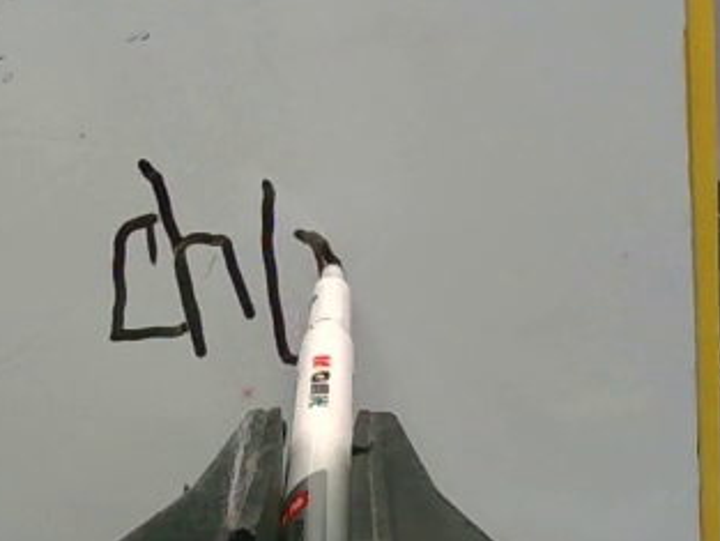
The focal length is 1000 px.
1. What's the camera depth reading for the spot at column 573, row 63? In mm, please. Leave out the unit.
211
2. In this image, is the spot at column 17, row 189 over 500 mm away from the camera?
No.
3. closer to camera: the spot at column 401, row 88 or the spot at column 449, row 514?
spot at column 449, row 514
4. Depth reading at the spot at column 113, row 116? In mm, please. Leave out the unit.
198
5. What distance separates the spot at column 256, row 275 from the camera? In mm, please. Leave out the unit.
218
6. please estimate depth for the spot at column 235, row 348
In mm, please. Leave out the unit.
225
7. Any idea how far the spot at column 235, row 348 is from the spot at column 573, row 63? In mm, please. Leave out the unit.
96
